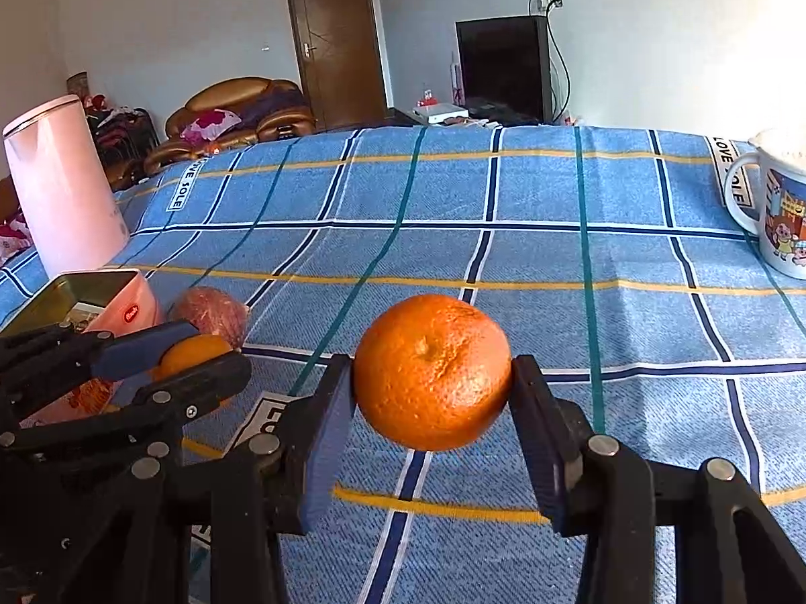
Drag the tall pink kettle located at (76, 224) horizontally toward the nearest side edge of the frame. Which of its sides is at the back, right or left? right
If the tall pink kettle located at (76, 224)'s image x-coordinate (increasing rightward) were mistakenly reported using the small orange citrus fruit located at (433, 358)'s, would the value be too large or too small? too large
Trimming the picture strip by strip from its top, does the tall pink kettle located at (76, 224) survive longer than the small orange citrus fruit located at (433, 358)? no
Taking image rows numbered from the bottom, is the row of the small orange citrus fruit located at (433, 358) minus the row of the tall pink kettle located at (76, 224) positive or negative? negative
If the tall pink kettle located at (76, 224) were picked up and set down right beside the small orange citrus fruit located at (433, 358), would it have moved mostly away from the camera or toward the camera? toward the camera
